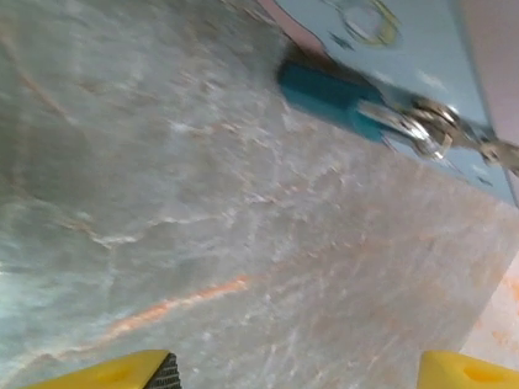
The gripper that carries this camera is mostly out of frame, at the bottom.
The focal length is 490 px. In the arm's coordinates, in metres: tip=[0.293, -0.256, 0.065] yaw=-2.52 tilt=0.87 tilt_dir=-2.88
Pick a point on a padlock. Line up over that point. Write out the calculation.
Padlock: pixel (327, 95)
Where the gripper would land: (135, 240)
Error right in the image ≈ 0.052 m
Error up in the image ≈ 0.024 m
Image right, in the arm's axes = (cos(yaw), sin(yaw)) = (cos(-2.52), sin(-2.52)) = (-0.813, -0.582)
Image up, in the arm's axes = (-sin(yaw), cos(yaw)) = (0.582, -0.813)
Move = error right · image right + error up · image up = 0.052 · (-0.813, -0.582) + 0.024 · (0.582, -0.813) = (-0.028, -0.050) m
Goal = tip + move = (0.293, -0.256) + (-0.028, -0.050) = (0.265, -0.306) m
Distance to move = √((-0.028)² + (-0.050)²) = 0.057 m
Already lined up (within 0.02 m)? 0.057 ≥ 0.02, so no
